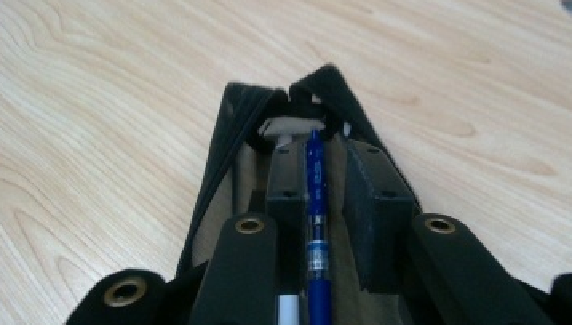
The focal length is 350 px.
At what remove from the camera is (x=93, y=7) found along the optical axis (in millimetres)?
315

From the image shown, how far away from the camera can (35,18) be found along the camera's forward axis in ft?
1.031

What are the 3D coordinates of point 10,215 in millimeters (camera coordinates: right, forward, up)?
(-178, 226, -34)

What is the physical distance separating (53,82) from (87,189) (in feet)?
0.356

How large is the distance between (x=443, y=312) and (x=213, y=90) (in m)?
0.232

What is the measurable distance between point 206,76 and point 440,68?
6.87 inches

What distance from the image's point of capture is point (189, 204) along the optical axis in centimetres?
21.9

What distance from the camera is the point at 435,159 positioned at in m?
0.219

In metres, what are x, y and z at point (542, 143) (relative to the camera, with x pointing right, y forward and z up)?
(0.164, 0.218, 0.012)

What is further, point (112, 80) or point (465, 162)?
point (112, 80)

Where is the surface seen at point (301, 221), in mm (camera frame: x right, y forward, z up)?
(3, 78, -13)

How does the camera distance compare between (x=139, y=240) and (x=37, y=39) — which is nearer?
(x=139, y=240)

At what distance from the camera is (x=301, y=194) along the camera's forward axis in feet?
0.256

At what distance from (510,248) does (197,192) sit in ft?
0.611

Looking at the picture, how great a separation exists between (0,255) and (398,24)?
31.9cm

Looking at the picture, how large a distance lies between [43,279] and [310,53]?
23.1 centimetres

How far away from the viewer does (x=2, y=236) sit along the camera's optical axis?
0.220 m

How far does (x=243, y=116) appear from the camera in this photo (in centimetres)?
17.3

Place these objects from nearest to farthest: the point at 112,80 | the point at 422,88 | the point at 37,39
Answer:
the point at 422,88
the point at 112,80
the point at 37,39

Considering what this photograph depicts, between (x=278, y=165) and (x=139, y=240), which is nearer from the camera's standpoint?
(x=278, y=165)

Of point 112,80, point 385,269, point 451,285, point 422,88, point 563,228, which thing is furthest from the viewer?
point 112,80

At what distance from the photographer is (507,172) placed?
21.2cm

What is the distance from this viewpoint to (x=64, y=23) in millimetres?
308
